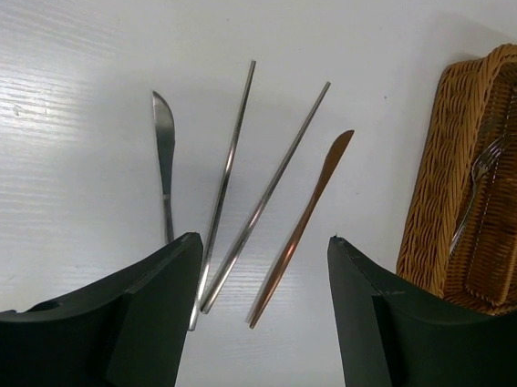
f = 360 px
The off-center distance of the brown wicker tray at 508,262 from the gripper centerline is two hundred seventy-three millimetres right.
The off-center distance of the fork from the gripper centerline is two hundred fifty millimetres right.
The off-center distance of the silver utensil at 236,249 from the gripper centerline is thirty millimetres left.
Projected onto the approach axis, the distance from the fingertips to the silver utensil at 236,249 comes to eighty-seven millimetres.
